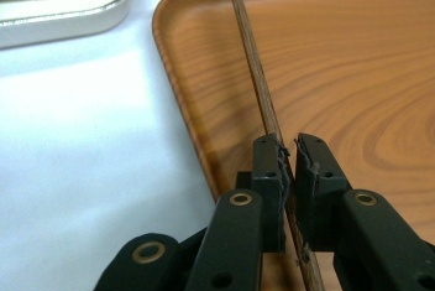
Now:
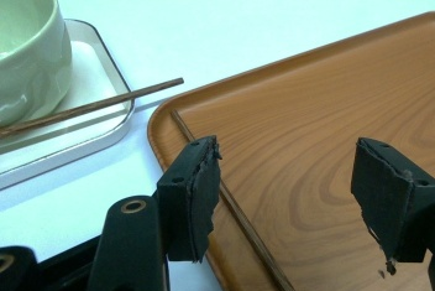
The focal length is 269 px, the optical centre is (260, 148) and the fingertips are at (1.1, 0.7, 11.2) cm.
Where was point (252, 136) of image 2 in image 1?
[290, 62]
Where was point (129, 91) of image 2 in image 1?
out of view
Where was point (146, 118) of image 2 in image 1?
[151, 5]
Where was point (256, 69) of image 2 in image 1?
out of view
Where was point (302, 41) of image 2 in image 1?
out of view
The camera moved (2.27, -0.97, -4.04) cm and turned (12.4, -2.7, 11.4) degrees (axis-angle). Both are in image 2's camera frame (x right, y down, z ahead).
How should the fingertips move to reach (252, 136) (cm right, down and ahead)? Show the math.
Same point in image 1: (290, 62)
Lens distortion: small
Without the rotation = (290, 62) rotated by (-12.4, 2.7, -11.4) degrees = (290, 117)
Disparity in x = 290 - 252 = 38 px
Pixels from centre = 290 - 260 = 30 px
Depth = (focal length · move right - pixels from centre · move ahead) / disparity = (269 · 2.27 - 30 · (-4.04)) / 38 = (610.63 - (-121.2)) / 38 = 731.83 / 38 = 19.3 cm
Right of the camera = (x - centre x) · depth / focal length = (252 - 260) · 19.3 / 269 = -0.6 cm
Down from the camera = (y - centre y) · depth / focal length = (136 - 148) · 19.3 / 269 = -0.9 cm
From the fingertips = (right, down, depth) - fingertips = (-0.6, -0.9, 19.3) - (1.1, 0.7, 11.2) = (-1.7, -1.6, 8.1) cm
Would closing now pinch that exact spot? no
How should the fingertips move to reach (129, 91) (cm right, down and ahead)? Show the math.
Same point in image 1: out of view, so can't triangulate
Depth by eye ≈ 19.6 cm
Right of the camera ≈ -9.7 cm
Down from the camera ≈ -4.2 cm
From the fingertips = (right, down, depth) - fingertips = (-9.7, -4.2, 19.6) - (1.1, 0.7, 11.2) = (-10.8, -4.9, 8.4) cm
Would closing now pinch that exact spot? no
